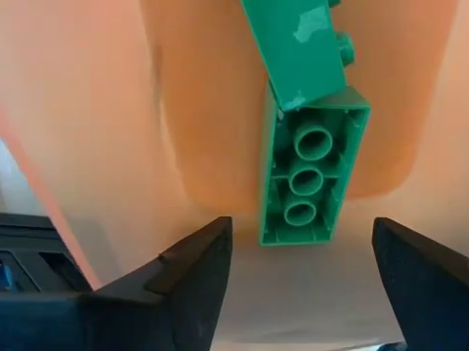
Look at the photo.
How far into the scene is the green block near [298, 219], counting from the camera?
11 cm.
